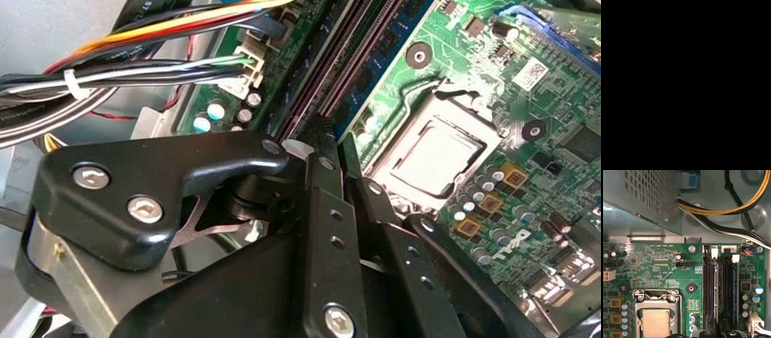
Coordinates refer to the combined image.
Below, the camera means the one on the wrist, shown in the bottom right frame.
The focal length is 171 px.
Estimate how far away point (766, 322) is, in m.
0.19
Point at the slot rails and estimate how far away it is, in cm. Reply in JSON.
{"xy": [708, 287], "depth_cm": 17.2}
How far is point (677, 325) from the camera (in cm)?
18.3
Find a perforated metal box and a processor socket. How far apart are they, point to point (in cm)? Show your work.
Perforated metal box: pixel (634, 188), depth ≈ 7.0 cm
Processor socket: pixel (656, 321), depth ≈ 18.3 cm
Difference across the image ≈ 10.3 cm
Depth difference = 18.3 - 7.0 = 11.3 cm
Distance = sqrt(difference across the image^2 + depth difference^2) = sqrt(10.3^2 + 11.3^2) = 15.3 cm
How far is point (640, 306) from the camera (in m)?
0.18
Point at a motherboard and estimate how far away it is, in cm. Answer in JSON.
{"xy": [655, 265], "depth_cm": 18.7}
